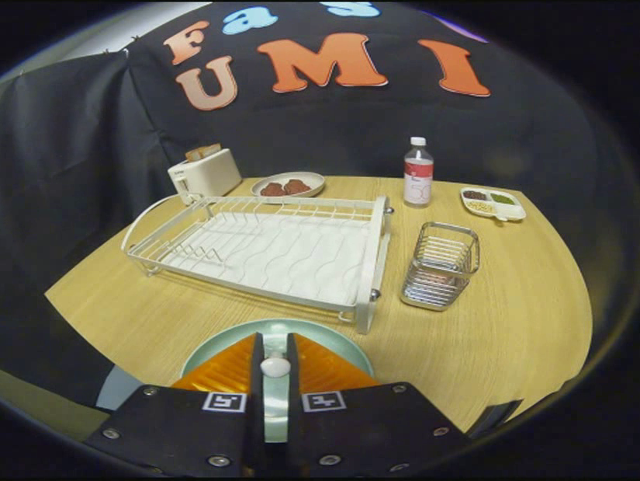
From the lens, the toaster @ (204, 173) is about 59.9 centimeters away.
The surface at (328, 357) and the surface at (401, 79) differ in depth, and the closer of them is the surface at (328, 357).
Of the surface at (164, 413) and the bottle @ (418, 171), the camera is farther from the bottle @ (418, 171).
In this image, the depth of the surface at (437, 380) is roughly 21.3 centimeters.
The surface at (95, 150) is more remote from the camera than the surface at (305, 306) by 34.3 centimeters.
The camera is separated from the surface at (77, 242) by 66.9 centimeters.
